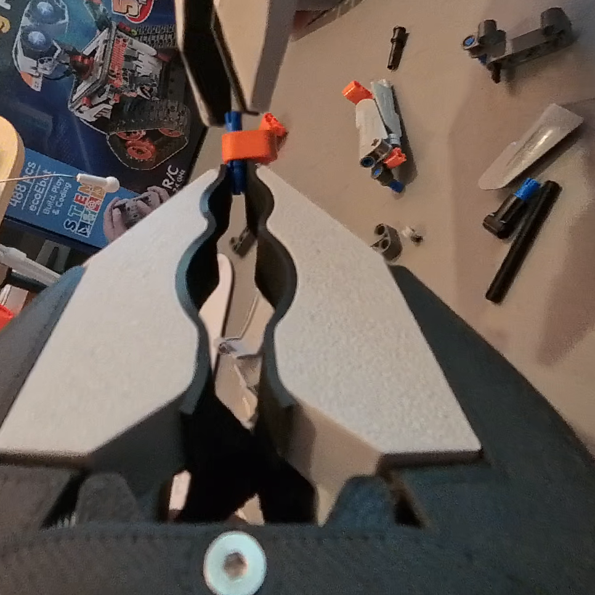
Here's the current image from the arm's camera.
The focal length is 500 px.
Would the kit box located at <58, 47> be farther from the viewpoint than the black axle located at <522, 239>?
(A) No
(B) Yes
(B)

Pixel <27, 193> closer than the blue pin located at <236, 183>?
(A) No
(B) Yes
(A)

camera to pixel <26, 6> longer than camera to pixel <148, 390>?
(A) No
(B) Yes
(B)

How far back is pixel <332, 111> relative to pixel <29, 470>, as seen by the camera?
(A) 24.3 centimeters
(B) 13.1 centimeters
(A)

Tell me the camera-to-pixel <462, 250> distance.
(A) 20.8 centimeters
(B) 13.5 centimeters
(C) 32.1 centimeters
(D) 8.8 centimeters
(A)

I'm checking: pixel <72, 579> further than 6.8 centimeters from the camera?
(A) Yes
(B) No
(B)

